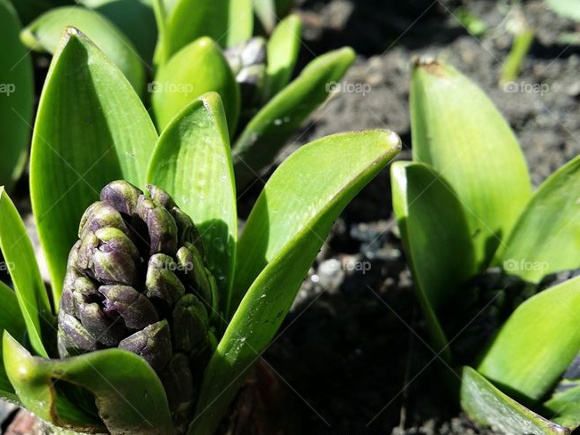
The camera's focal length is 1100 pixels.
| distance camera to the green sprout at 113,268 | 20.5cm |
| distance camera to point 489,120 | 27.3cm |
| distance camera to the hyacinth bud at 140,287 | 21.1cm |
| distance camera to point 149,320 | 21.1cm |
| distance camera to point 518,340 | 24.7cm |
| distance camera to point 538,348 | 24.3cm |
